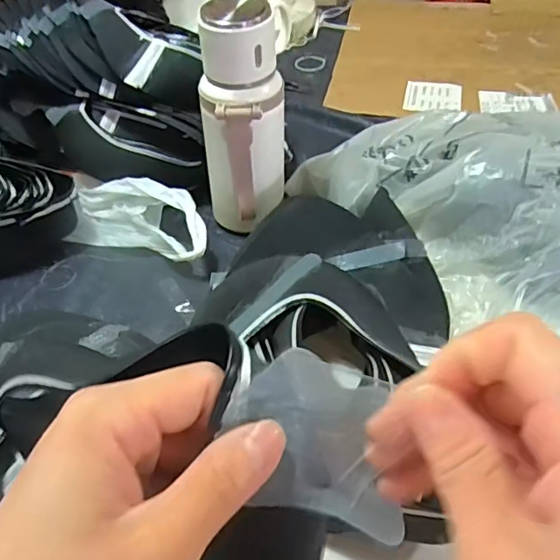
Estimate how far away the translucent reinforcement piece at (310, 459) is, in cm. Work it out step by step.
Edges: (286, 351), (398, 545)
Actual span ≈ 7.8 cm
Span in the image = √((398 − 286)² + (545 − 351)²) = 224 px
Focal length ≈ 530 px
Depth = focal length × actual span ÷ span in the image = 530 × 7.8 ÷ 224 = 18.5 cm
